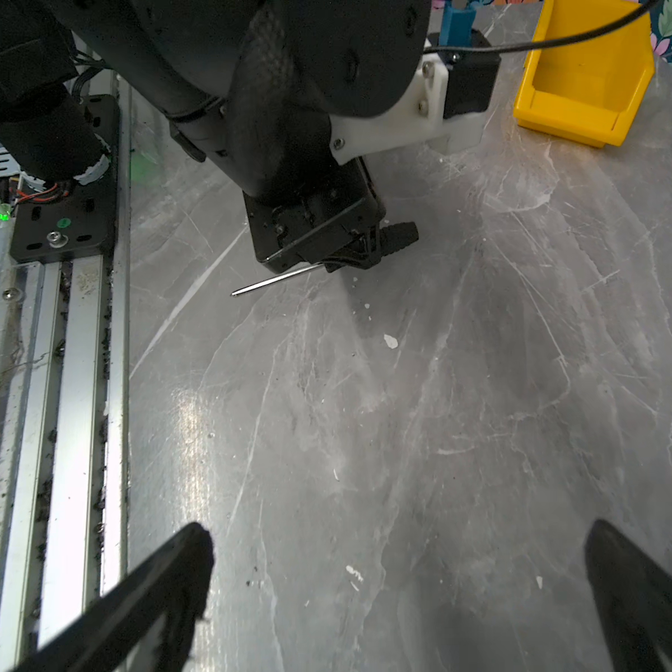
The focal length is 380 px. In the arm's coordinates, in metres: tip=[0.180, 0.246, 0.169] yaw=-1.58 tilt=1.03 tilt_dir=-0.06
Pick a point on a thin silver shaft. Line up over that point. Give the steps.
Thin silver shaft: pixel (263, 283)
Going straight down, the gripper lands at: (365, 560)
Offset right in the image ≈ -0.093 m
Offset up in the image ≈ 0.191 m
Image right, in the arm's axes = (cos(yaw), sin(yaw)) = (cos(-1.58), sin(-1.58)) = (-0.009, -1.000)
Image up, in the arm's axes = (-sin(yaw), cos(yaw)) = (1.000, -0.009)
Move = offset right × image right + offset up × image up = -0.093 × (-0.009, -1.000) + 0.191 × (1.000, -0.009) = (0.192, 0.091) m
Target = tip + move = (0.180, 0.246) + (0.192, 0.091) = (0.372, 0.337) m
Length of the move = √(0.192² + 0.091²) = 0.212 m
Lined up to begin with (within 0.02 m)? 0.212 ≥ 0.02, so no
